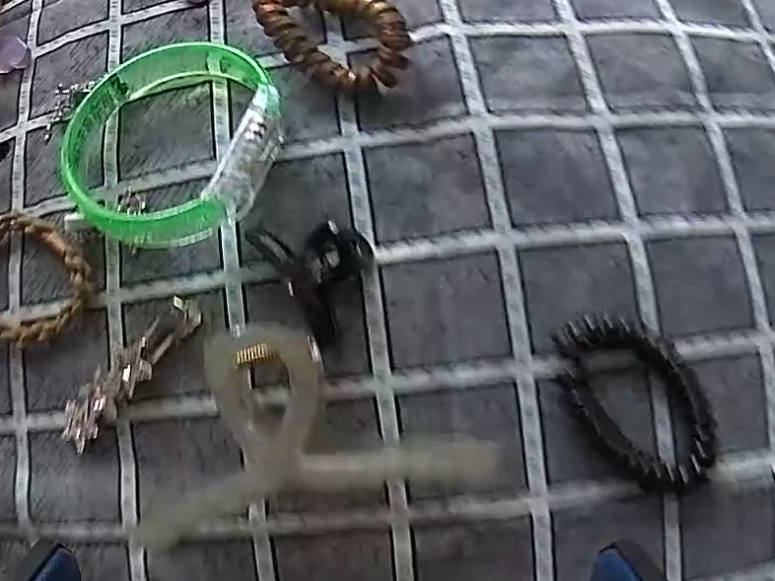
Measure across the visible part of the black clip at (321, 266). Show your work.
Real size ≈ 2.7 cm
Edges: (287, 289), (364, 238)
Size in the image = √((364 − 287)² + (289 − 238)²) = 92 px
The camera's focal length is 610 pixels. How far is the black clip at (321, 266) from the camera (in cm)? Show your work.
Distance from the camera = focal length × real size ÷ size in the image = 610 × 2.7 ÷ 92 = 17.9 cm
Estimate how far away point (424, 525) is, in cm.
17.6
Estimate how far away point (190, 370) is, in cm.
19.0
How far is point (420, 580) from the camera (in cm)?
17.5
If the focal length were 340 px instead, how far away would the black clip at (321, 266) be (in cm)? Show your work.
Distance from the camera = focal length × real size ÷ size in the image = 340 × 2.7 ÷ 92 = 10.0 cm
